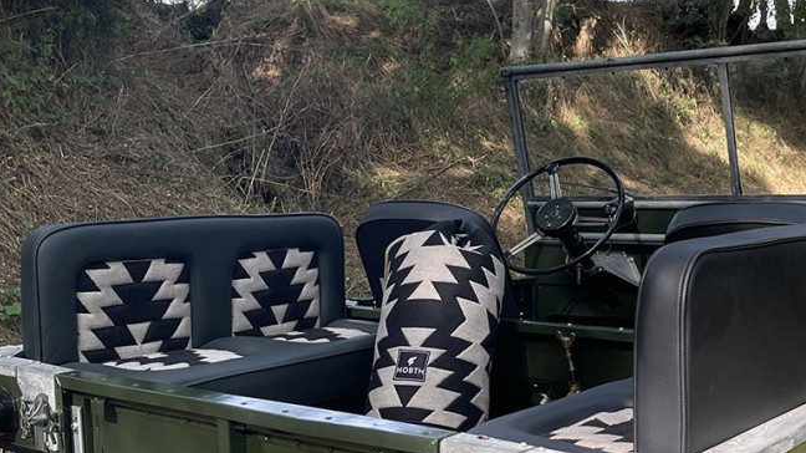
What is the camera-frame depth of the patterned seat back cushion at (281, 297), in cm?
327.3
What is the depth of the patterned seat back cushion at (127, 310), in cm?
284.4
